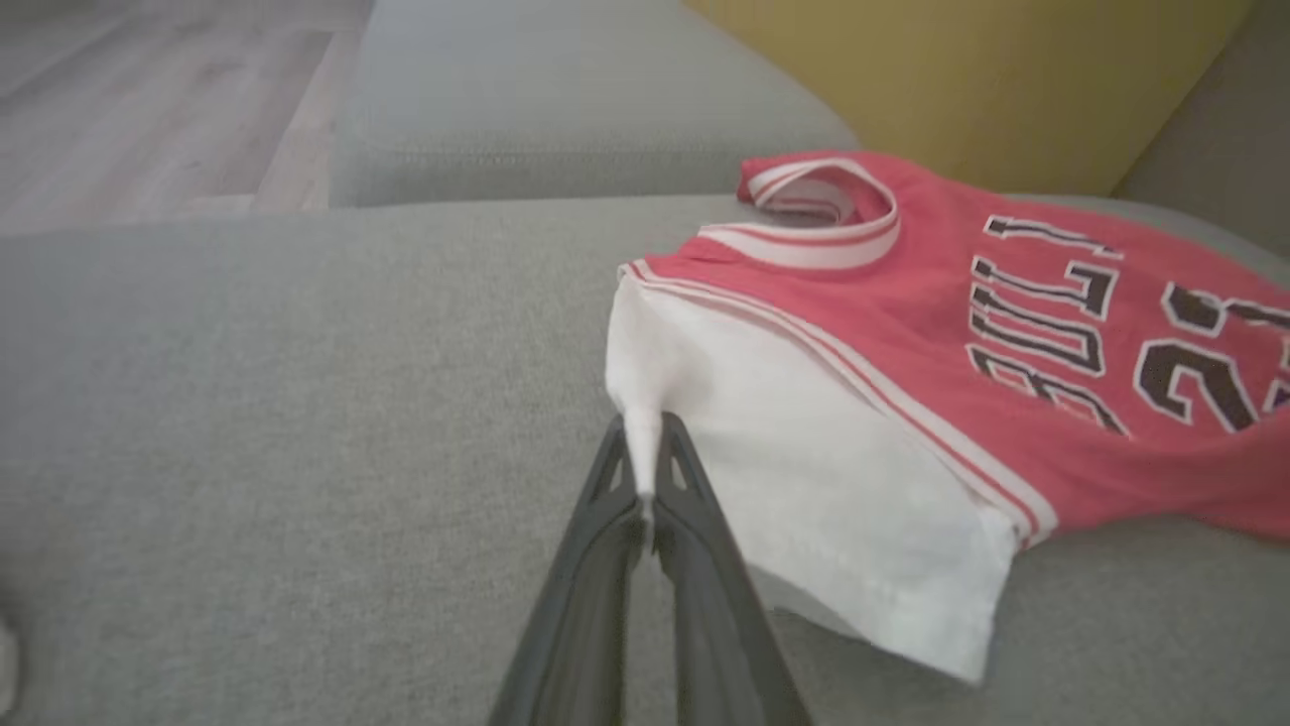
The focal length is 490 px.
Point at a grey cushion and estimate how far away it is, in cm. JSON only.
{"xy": [530, 99], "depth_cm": 44.1}
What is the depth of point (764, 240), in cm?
22.7
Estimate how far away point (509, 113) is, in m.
0.426
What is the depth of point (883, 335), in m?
0.188
